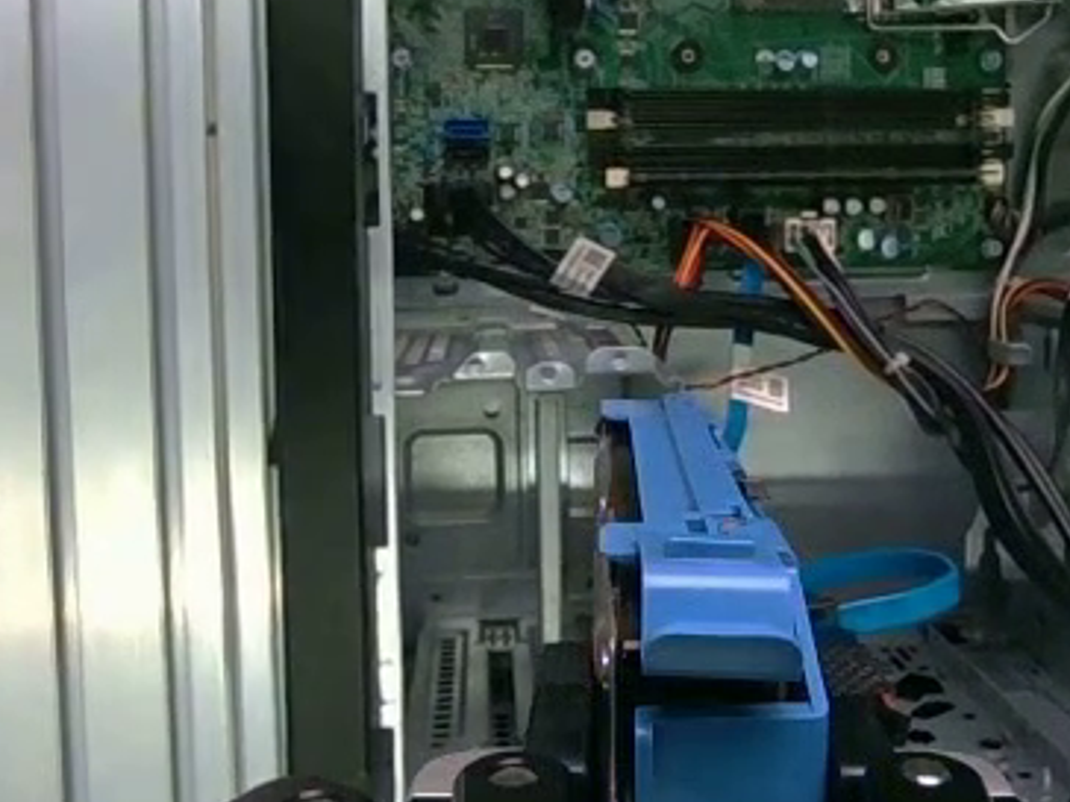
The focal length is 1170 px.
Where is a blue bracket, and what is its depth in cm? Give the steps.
Position in the image: (730, 762)
Edge pixels: (642, 676), (815, 661)
Size in pixels = sqrt((815 - 642)**2 + (676 - 661)**2) = 174 px
Real size ~ 2.0 cm
Distance from the camera = focal length * real size / size in pixels = 1170 * 2.0 / 174 = 13.4 cm
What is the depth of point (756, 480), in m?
0.46
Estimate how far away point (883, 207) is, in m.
0.44
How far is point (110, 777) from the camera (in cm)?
43.7
